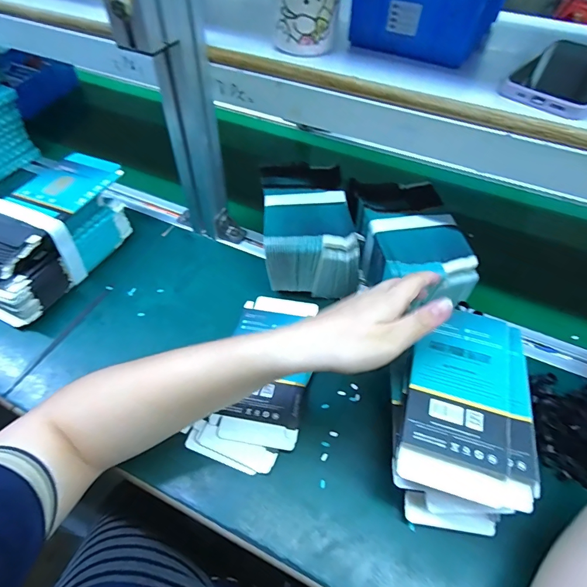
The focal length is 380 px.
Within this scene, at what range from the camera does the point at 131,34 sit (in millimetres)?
319

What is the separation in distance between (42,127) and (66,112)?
60mm

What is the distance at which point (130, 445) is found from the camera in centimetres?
31.5

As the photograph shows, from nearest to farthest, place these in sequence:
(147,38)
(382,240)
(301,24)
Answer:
(147,38)
(301,24)
(382,240)

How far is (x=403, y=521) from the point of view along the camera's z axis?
33.5cm

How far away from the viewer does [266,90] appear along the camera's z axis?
39.1 centimetres

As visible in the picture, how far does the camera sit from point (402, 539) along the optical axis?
0.327 m

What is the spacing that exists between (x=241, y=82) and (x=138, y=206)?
0.240m

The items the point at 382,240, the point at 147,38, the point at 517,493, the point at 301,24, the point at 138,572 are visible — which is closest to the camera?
the point at 517,493

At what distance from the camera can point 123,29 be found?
31.7cm

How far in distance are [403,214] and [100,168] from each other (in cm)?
39.2

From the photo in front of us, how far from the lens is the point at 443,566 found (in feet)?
1.037

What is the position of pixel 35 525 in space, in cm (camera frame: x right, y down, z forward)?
(-17.2, 15.5, 25.3)

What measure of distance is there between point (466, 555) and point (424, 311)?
0.213 m

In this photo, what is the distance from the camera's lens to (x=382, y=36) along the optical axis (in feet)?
1.242

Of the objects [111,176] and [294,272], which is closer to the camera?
[294,272]

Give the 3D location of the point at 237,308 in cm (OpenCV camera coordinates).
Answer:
(-6.9, 1.8, 46.0)

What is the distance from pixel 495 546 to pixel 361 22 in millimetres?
499

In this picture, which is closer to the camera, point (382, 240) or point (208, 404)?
point (208, 404)

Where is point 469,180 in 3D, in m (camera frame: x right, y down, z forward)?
(0.283, -0.180, 0.606)

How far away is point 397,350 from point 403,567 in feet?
0.615

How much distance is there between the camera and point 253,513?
334 mm

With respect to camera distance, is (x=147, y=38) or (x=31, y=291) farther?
(x=31, y=291)
